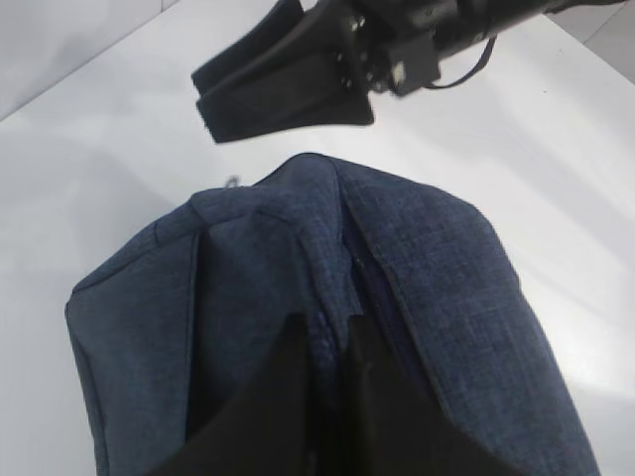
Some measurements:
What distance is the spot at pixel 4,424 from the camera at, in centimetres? 27.0 centimetres, roughly.
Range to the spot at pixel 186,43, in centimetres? It's roughly 40.8 centimetres from the lens.
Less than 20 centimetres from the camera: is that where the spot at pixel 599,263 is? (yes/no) no
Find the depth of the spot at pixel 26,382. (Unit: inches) About 11.1 inches.
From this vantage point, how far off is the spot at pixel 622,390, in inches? Maybe 16.1 inches.
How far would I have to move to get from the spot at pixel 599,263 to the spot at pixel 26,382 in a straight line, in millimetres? Estimated: 470 millimetres.
